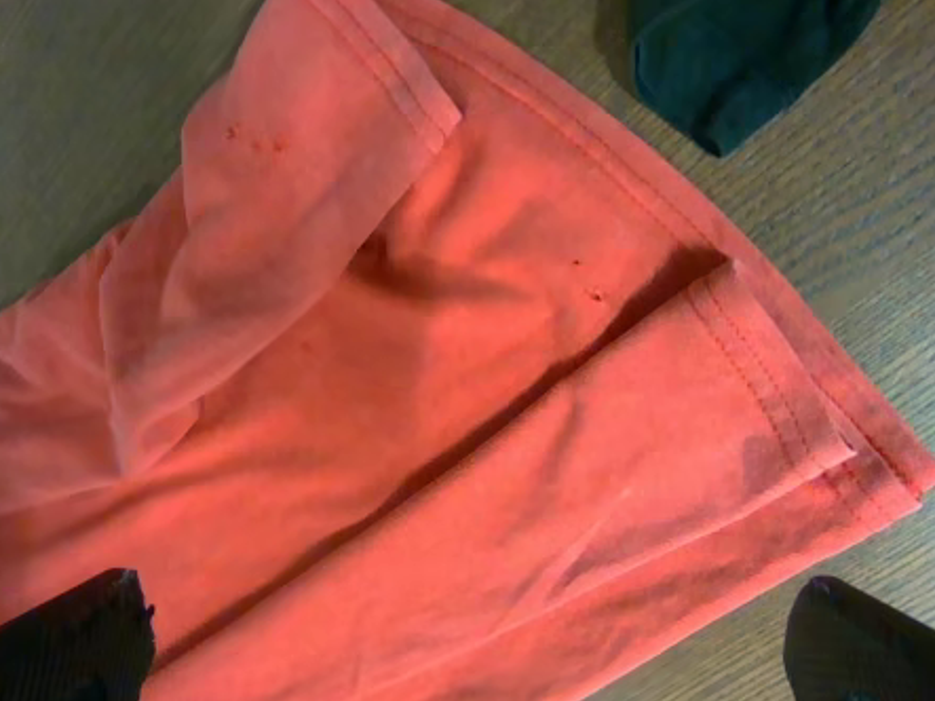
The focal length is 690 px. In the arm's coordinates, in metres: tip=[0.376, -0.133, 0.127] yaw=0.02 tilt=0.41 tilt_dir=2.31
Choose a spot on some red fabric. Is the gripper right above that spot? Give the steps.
Red fabric: at (425, 393)
Going straight down, the gripper lands at: (583, 418)
Error right in the picture: about -0.054 m
Error up in the picture: about 0.005 m
Picture right, in the arm's axes = (cos(yaw), sin(yaw)) = (cos(0.02), sin(0.02)) = (1.000, 0.020)
Picture up, in the arm's axes = (-sin(yaw), cos(yaw)) = (-0.020, 1.000)
Move = error right * picture right + error up * picture up = -0.054 * (1.000, 0.020) + 0.005 * (-0.020, 1.000) = (-0.054, 0.004) m
New position = tip + move = (0.376, -0.133) + (-0.054, 0.004) = (0.322, -0.129) m
Distance to move = sqrt((-0.054)^2 + 0.004^2) = 0.054 m
Lined up (within 0.02 m)? 0.054 >= 0.02, so no
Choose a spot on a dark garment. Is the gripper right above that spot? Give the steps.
Dark garment: at (735, 39)
Going straight down, the gripper lands at: (583, 418)
Error right in the picture: about 0.040 m
Error up in the picture: about 0.111 m
Picture right, in the arm's axes = (cos(yaw), sin(yaw)) = (cos(0.02), sin(0.02)) = (1.000, 0.020)
Picture up, in the arm's axes = (-sin(yaw), cos(yaw)) = (-0.020, 1.000)
Move = error right * picture right + error up * picture up = 0.040 * (1.000, 0.020) + 0.111 * (-0.020, 1.000) = (0.038, 0.112) m
New position = tip + move = (0.376, -0.133) + (0.038, 0.112) = (0.414, -0.021) m
Distance to move = sqrt(0.038^2 + 0.112^2) = 0.118 m
Lined up (within 0.02 m)? 0.118 >= 0.02, so no
